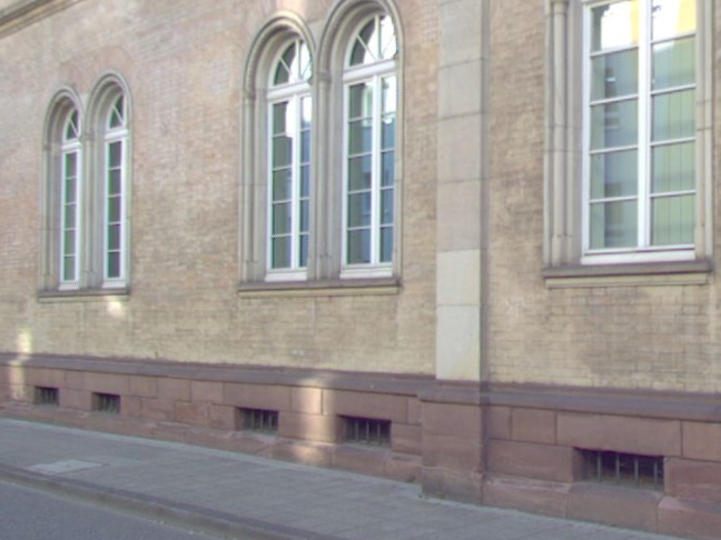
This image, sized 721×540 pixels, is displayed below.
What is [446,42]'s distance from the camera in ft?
30.2

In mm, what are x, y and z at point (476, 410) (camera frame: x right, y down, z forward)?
(923, 1077, 8659)

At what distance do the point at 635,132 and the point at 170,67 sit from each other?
22.7 ft

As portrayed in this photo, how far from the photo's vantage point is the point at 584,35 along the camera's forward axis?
837 centimetres

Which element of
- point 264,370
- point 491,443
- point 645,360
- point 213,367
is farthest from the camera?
point 213,367

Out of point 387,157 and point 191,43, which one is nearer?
point 387,157

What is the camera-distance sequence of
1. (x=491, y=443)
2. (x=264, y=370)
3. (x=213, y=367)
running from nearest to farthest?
(x=491, y=443) → (x=264, y=370) → (x=213, y=367)

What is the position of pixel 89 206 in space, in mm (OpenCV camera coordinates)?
(-3519, -826, 15574)

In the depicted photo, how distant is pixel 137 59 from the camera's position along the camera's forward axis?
47.4ft

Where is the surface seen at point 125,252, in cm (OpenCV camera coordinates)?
(-299, -22, 1517)

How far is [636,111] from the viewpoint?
8560 mm

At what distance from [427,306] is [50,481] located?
13.2 feet

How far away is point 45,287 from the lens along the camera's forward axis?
16626mm

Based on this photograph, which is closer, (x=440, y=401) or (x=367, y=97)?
(x=440, y=401)

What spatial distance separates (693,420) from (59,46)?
38.8ft

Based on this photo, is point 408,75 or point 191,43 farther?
point 191,43

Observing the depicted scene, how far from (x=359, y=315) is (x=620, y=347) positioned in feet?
11.4

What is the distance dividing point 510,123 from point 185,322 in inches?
231

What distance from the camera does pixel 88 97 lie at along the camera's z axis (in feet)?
50.8

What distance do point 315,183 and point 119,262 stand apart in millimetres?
4735

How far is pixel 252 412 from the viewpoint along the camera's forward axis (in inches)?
484

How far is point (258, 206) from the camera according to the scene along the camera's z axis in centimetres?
1236

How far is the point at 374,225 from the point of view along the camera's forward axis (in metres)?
10.9
